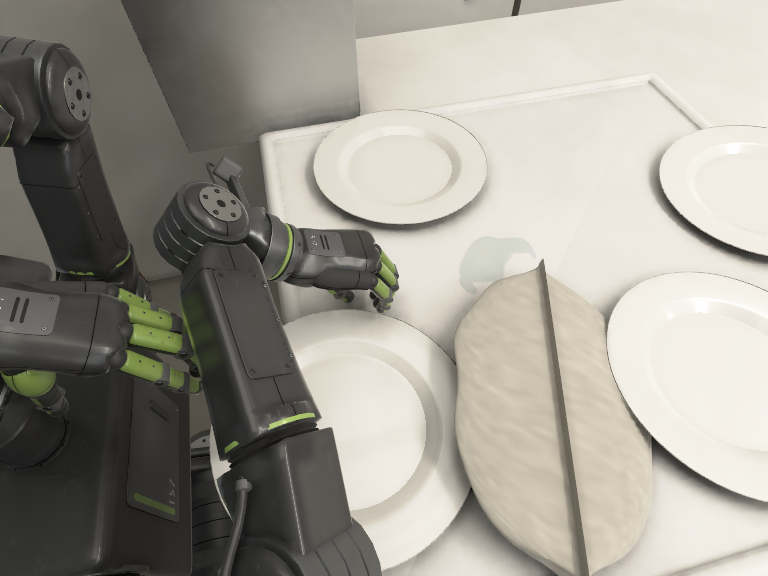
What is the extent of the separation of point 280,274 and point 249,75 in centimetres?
46.0

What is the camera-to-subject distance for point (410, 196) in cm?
69.5

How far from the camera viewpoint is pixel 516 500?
16.07 inches

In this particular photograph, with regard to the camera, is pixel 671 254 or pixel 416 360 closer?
pixel 416 360

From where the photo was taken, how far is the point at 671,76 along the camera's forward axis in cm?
93.2

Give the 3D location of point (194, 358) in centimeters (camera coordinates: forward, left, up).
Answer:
(38.1, 16.1, -6.0)

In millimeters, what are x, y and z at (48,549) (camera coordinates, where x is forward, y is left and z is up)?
(421, 316, -246)

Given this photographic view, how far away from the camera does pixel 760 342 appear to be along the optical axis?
540 millimetres

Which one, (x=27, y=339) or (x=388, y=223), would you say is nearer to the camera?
(x=27, y=339)

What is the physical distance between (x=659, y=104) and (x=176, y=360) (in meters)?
1.580

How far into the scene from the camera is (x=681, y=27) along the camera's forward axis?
1.048 meters

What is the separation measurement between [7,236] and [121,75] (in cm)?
73.0

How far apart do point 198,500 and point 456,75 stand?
3.550 ft

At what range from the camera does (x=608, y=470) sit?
438 millimetres

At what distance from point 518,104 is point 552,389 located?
58.6 cm

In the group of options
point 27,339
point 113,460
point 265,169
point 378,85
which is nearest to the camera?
point 27,339

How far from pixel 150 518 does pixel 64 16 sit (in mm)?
1127

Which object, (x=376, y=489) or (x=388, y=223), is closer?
(x=376, y=489)

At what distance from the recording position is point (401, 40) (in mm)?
1032

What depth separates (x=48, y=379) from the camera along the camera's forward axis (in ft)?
1.062

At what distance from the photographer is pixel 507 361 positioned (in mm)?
487

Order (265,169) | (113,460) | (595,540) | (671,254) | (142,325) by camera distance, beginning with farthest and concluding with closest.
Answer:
(265,169), (671,254), (113,460), (595,540), (142,325)

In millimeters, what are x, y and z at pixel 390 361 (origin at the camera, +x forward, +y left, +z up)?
(528, -8, -87)
